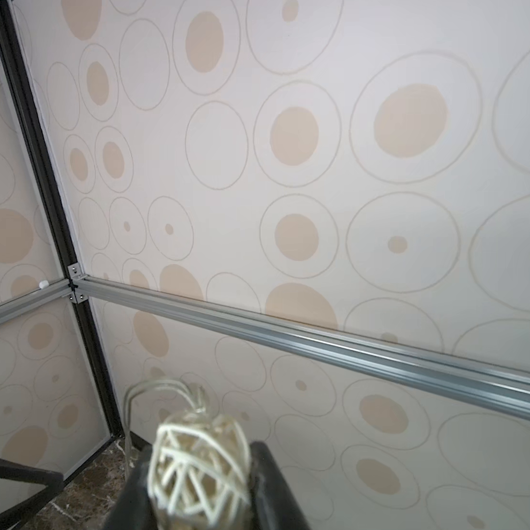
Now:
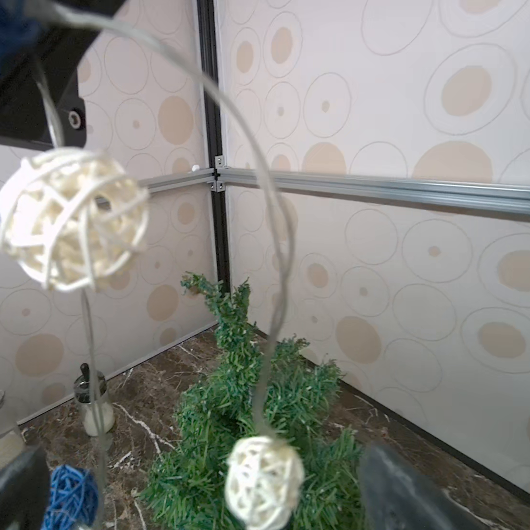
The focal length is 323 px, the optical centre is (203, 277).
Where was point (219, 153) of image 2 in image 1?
[73, 260]
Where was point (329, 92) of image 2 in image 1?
[170, 216]
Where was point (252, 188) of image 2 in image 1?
[114, 302]
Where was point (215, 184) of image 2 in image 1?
[74, 296]
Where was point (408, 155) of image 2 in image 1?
[257, 291]
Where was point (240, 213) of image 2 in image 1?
[110, 323]
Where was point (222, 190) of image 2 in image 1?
[84, 300]
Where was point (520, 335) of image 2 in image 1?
[392, 473]
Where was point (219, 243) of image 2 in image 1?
[92, 355]
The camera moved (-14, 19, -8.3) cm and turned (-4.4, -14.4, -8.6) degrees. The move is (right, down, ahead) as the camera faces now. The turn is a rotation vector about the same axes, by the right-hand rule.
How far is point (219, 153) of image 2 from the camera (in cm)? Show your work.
Match in image 1: (73, 260)
Lens distortion: small, but non-square pixels can throw off triangulation
Depth ≈ 88.3 cm
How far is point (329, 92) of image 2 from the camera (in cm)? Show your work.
Match in image 1: (170, 216)
Lens distortion: small, but non-square pixels can throw off triangulation
Depth ≈ 60.3 cm
